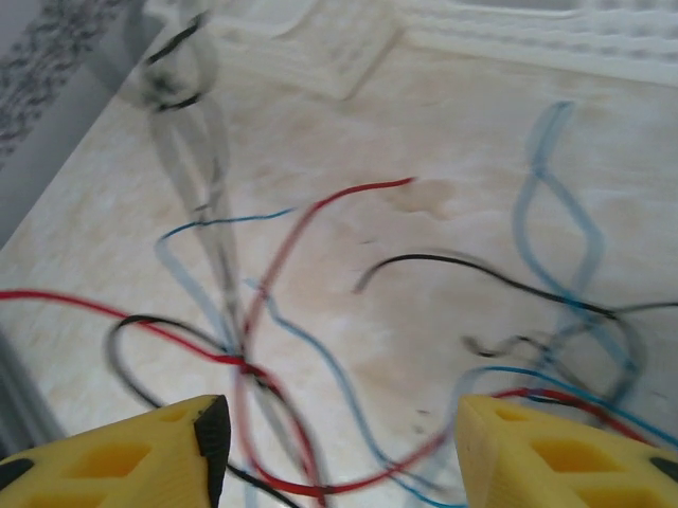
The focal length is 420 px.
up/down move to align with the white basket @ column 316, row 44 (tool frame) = Up: 8.1cm
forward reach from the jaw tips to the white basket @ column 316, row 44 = 25.6cm
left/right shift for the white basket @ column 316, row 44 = Left: 1.6cm
